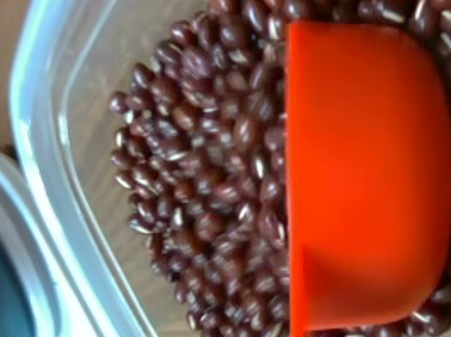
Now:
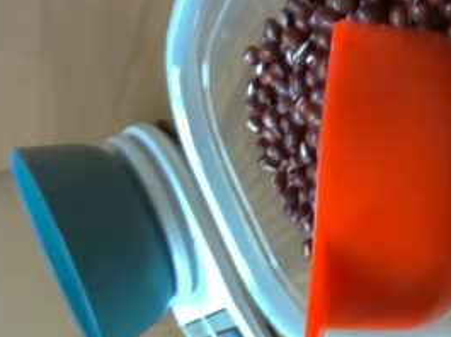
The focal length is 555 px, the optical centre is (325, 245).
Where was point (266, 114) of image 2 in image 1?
[138, 169]
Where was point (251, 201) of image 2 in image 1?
[119, 261]
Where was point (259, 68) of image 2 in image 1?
[129, 117]
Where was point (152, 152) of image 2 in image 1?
out of view
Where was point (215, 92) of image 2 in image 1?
[75, 142]
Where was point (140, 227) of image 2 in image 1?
out of view
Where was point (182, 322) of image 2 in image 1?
out of view
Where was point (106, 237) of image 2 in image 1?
out of view
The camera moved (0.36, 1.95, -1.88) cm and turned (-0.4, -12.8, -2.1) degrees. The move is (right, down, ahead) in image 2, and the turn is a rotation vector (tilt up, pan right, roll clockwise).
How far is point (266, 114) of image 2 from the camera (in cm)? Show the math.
In image 1: (138, 169)
Lens distortion: small
Without the rotation = (138, 169) rotated by (0.4, 12.8, 2.1) degrees = (271, 164)
Shift in y = 164 − 114 = 50 px
Pixels from centre = 164 − 245 = -81 px
Depth = (focal length × move down − pixels from centre × move ahead) ÷ shift = (555 × 1.95 − (-81) × (-1.88)) ÷ 50 = (1082.25 − 152.28) ÷ 50 = 929.97 ÷ 50 = 18.6 cm
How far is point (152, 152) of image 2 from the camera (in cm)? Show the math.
In image 1: out of view, so can't triangulate
Depth by eye ≈ 39.2 cm
